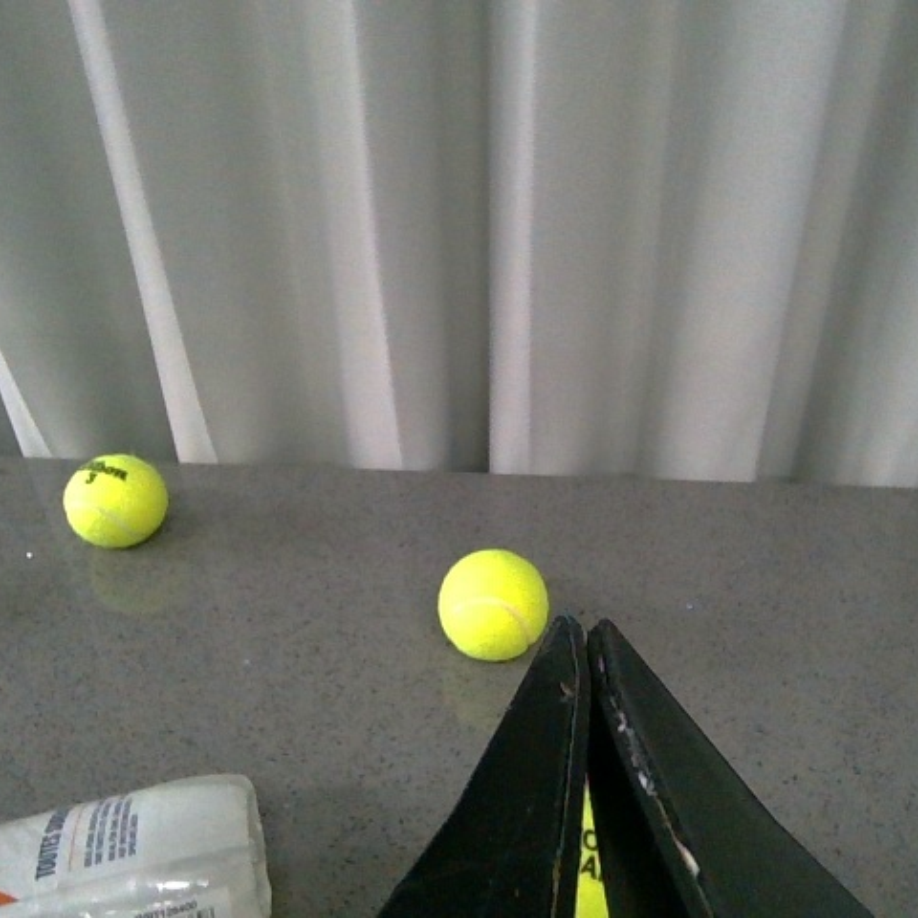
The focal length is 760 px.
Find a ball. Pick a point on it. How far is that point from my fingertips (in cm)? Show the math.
Where the fingertips would meet: pixel (563, 639), depth ≈ 10.0 cm
Ball: pixel (492, 593), depth ≈ 45.2 cm
Ahead = object depth - fingertip depth = 45.2 - 10.0 = 35.2 cm
Right of the fingertips ≈ -1.5 cm
Down from the fingertips ≈ 5.2 cm
Distance = sqrt(ahead^2 + right^2 + down^2) = sqrt(35.2^2 + (-1.5)^2 + 5.2^2) = 35.6 cm
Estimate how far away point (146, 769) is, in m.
0.408
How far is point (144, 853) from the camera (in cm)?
30.4
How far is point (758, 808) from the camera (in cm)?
6.7
